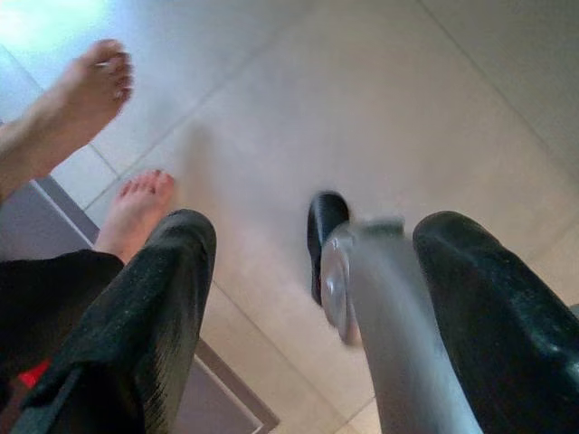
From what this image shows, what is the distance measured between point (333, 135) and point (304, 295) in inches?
11.08

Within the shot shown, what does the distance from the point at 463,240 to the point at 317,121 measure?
1.877 feet

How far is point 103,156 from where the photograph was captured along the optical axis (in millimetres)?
633

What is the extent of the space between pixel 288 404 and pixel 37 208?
558 millimetres

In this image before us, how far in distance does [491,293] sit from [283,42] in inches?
25.07

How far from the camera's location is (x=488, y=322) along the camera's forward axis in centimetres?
6.8

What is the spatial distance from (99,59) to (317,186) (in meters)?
0.364

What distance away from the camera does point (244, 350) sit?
2.135 feet

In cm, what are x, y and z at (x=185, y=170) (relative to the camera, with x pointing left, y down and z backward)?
(18.4, -7.9, -63.4)

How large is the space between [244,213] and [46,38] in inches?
17.78

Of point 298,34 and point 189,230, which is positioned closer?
point 189,230

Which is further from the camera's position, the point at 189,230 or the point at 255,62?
the point at 255,62

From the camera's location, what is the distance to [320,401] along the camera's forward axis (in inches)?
26.08

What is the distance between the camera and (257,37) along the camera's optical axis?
62.1 centimetres

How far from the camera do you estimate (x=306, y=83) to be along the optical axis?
0.626 metres

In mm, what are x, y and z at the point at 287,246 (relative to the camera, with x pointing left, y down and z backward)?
(10, 52, -641)

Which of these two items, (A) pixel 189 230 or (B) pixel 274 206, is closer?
(A) pixel 189 230

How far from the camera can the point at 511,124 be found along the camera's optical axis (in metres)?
0.640

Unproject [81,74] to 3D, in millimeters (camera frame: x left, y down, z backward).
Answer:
(255, -172, -444)

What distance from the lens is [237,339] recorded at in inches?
25.55

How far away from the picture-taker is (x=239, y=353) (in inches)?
25.62
